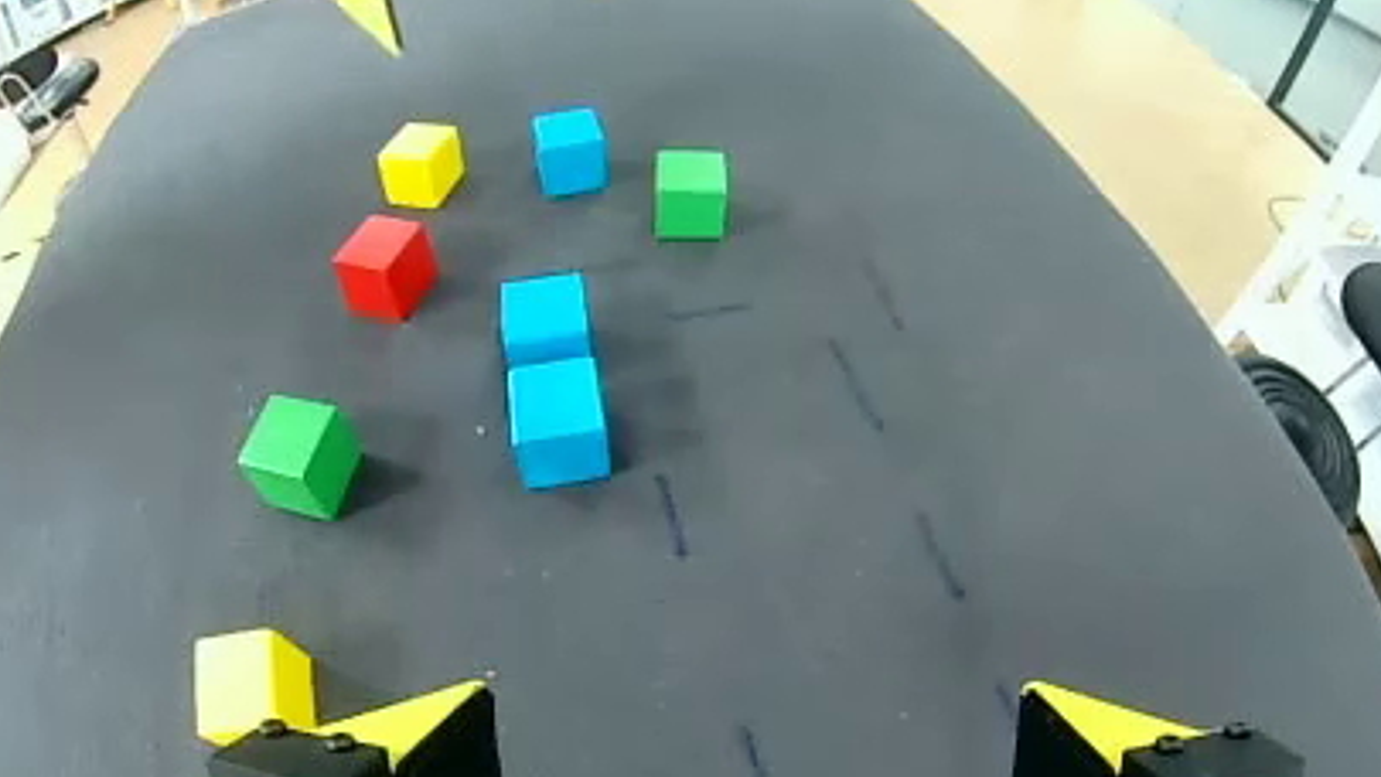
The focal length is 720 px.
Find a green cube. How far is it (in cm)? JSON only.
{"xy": [301, 448], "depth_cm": 19.8}
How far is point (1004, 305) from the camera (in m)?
0.318
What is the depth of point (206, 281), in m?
0.267
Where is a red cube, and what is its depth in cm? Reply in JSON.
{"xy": [387, 264], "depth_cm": 24.7}
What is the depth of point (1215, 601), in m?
0.245
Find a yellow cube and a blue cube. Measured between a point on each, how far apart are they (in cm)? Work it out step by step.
Yellow cube: at (424, 161), depth: about 28.6 cm
Blue cube: at (560, 431), depth: about 21.6 cm
Gap in the image plane: about 16.0 cm
Depth gap = 28.6 - 21.6 = 7.0 cm
Total distance = sqrt(gap in the image plane^2 + depth gap^2) = sqrt(16.0^2 + 7.0^2) = 17.5 cm
